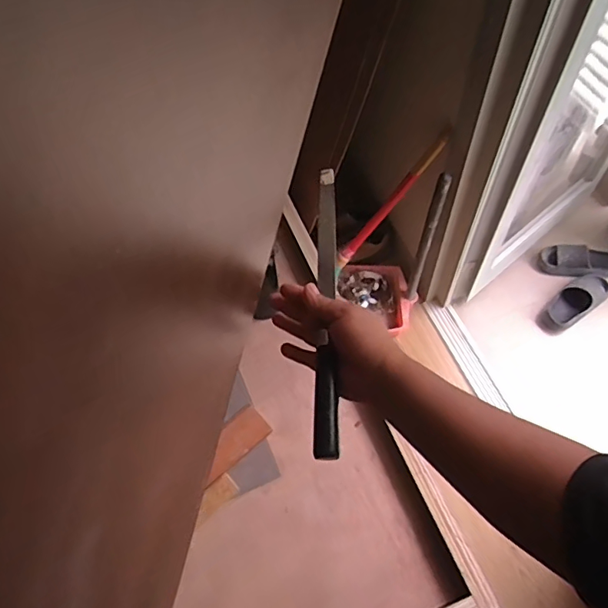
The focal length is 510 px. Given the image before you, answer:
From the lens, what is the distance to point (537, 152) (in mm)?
1119

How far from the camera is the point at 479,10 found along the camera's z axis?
2.914ft

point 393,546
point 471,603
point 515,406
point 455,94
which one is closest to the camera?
point 471,603

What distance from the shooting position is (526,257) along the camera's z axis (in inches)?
65.21

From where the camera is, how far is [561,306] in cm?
152.5

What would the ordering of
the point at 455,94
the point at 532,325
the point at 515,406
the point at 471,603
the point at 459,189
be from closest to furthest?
1. the point at 471,603
2. the point at 455,94
3. the point at 459,189
4. the point at 532,325
5. the point at 515,406

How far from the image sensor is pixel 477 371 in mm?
1418

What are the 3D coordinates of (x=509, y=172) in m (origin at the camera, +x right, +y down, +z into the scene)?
(0.473, -0.301, 1.144)

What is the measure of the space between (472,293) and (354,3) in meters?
0.887

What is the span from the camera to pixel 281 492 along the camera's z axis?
983 millimetres

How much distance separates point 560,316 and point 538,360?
19.0cm

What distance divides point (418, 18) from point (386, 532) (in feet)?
3.302

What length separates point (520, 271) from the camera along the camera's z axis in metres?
1.602

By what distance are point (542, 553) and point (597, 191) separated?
5.475ft

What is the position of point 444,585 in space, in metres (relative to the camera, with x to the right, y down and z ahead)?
(0.250, 0.499, 0.875)

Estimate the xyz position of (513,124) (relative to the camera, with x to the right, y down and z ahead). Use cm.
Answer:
(43.0, -36.8, 102.7)

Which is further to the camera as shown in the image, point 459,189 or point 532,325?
point 532,325

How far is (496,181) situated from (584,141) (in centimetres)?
79.7

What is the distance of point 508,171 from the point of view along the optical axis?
1138 millimetres

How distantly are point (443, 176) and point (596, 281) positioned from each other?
755 mm

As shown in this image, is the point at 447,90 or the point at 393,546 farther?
the point at 447,90

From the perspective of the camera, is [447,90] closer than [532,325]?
Yes

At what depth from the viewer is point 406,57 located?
106.7 cm
